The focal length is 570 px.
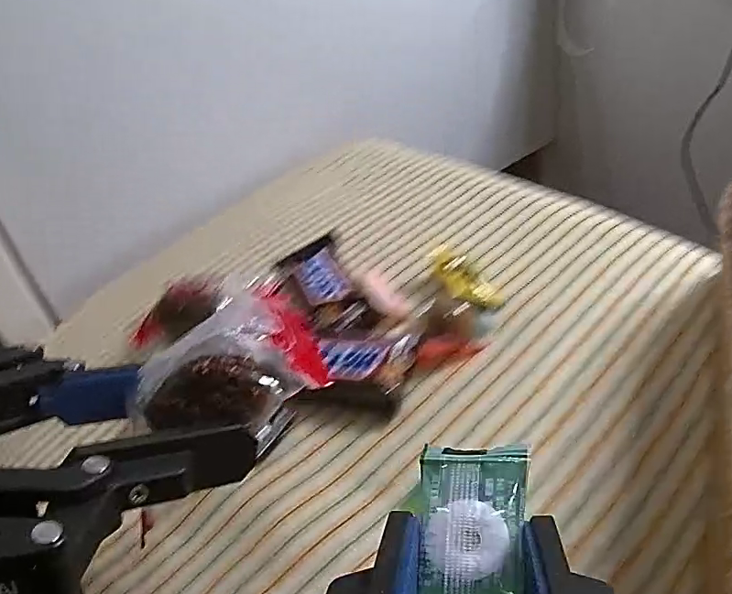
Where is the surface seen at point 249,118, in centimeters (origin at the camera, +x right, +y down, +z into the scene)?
(-9.9, -14.8, 44.7)

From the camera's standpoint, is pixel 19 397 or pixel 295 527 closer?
pixel 19 397

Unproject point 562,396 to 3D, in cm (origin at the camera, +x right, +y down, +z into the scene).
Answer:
(8.5, 4.2, 23.2)

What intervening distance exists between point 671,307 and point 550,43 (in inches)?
19.60

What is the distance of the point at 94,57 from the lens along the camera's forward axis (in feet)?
1.117

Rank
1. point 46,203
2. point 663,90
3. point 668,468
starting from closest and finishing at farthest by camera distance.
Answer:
1. point 668,468
2. point 46,203
3. point 663,90

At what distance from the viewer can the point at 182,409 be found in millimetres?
151

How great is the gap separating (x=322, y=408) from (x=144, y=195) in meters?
0.255

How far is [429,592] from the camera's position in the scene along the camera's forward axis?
0.100 metres

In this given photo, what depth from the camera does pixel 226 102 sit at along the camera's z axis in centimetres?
42.6

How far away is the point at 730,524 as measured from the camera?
111 mm

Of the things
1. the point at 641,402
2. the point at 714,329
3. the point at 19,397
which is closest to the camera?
the point at 19,397

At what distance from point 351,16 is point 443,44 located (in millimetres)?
120

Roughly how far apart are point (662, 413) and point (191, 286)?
24.5cm

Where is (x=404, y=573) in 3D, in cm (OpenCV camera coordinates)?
(0.6, 4.7, 8.9)

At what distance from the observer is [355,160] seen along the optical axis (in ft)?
1.489

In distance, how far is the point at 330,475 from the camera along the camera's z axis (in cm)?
22.6

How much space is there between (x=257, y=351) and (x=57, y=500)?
0.068 metres

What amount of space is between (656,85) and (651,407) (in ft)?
1.549

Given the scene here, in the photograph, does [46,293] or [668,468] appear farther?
[46,293]

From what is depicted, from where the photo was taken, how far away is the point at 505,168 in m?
0.745

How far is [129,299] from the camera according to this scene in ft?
1.219

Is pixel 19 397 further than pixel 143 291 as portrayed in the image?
No
